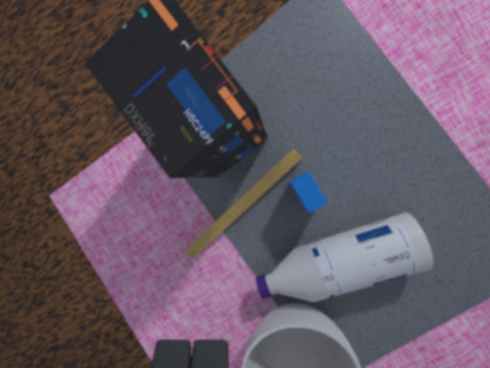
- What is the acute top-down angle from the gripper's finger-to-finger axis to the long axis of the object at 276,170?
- 43°
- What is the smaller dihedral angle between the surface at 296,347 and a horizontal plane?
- 0°
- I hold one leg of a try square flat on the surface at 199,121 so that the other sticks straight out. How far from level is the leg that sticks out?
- 90°
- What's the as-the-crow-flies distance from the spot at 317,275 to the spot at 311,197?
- 91 millimeters
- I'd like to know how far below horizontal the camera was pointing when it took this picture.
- 84°
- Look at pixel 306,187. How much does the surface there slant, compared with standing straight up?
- 90°
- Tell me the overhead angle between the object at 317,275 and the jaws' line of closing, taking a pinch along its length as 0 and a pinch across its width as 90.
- 21°
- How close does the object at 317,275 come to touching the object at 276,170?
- 75 millimeters
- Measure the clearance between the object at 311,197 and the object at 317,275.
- 41 millimeters
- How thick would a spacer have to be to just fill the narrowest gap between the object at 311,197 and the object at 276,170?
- 12 millimeters
